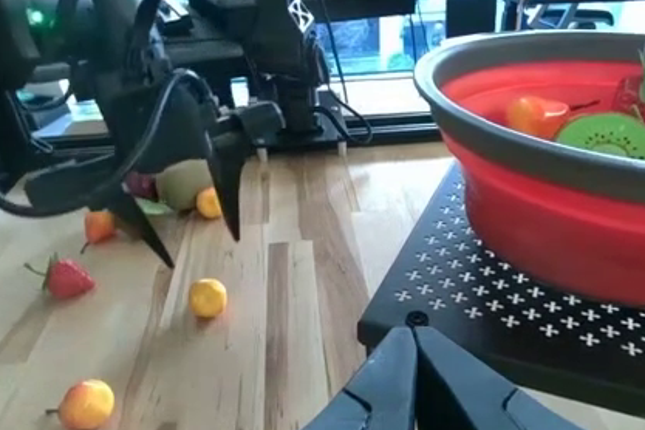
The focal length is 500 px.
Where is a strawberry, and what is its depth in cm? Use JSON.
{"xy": [68, 282], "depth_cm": 43.2}
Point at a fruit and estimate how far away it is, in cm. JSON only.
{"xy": [209, 294], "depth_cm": 40.8}
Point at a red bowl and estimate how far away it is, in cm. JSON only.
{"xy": [638, 252], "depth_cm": 17.9}
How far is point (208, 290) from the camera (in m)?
0.409
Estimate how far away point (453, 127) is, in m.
0.188
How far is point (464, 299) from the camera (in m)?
0.225
